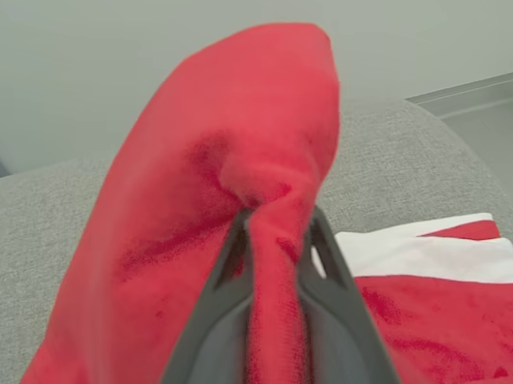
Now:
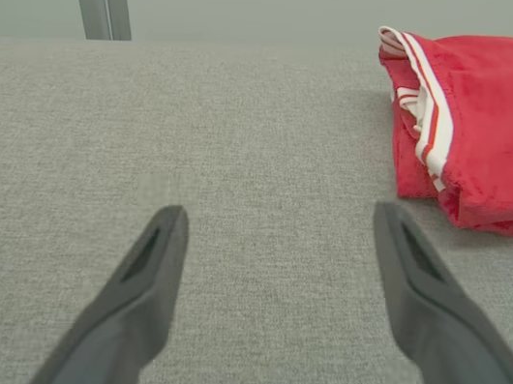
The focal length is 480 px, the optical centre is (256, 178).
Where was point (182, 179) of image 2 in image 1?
out of view
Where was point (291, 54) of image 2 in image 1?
[66, 210]
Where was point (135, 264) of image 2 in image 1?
on the gripper
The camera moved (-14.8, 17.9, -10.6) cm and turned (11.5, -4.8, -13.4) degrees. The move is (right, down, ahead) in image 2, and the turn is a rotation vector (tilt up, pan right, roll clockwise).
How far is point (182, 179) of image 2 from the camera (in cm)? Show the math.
Match in image 1: out of view, so can't triangulate
Depth by eye ~ 27.4 cm
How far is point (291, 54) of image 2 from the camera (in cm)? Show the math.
Match in image 1: (66, 210)
Lens distortion: small
With the camera's turn undone = (66, 210) rotated by (-11.5, 4.8, 13.4) degrees = (94, 265)
Shift in y = 265 - 54 = 211 px
Pixels from centre = 265 - 178 = 87 px
Depth = (focal length * move down - pixels from centre * move ahead) / shift = (480 * 17.9 - 87 * (-10.6)) / 211 = (8592 - (-922.2)) / 211 = 9514.2 / 211 = 45.1 cm
